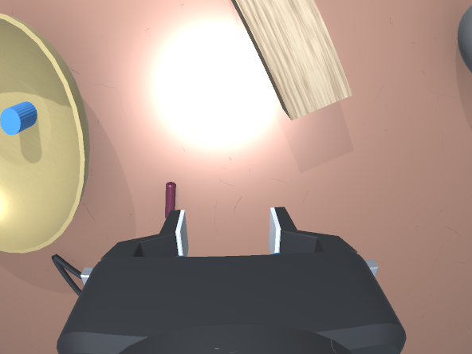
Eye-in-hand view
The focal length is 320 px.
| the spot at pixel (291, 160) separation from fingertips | 9.1 centimetres |
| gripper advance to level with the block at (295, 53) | 4.0 centimetres |
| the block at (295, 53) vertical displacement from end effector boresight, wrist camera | Up: 8.7 centimetres |
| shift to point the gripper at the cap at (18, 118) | Left: 14.8 centimetres, up: 5.4 centimetres |
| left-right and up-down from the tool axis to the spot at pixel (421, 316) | Right: 23.0 centimetres, down: 17.8 centimetres |
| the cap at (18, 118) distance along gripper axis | 5.5 centimetres |
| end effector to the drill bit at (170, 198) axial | 7.3 centimetres |
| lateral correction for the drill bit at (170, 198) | Left |
